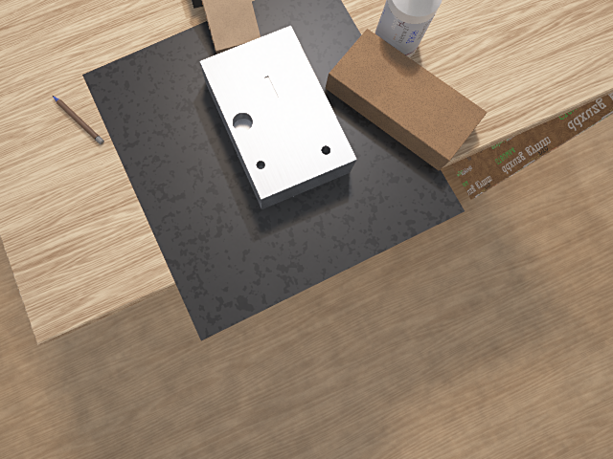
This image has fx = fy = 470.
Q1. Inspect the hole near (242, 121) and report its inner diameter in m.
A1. 0.029

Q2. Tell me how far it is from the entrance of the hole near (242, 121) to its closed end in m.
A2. 0.020

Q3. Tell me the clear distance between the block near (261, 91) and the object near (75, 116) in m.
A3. 0.173

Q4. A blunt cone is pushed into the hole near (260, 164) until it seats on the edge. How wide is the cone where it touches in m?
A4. 0.013

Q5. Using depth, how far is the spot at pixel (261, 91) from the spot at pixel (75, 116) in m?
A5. 0.283

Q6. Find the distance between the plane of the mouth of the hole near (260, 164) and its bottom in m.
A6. 0.023

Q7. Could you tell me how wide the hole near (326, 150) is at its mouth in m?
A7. 0.014

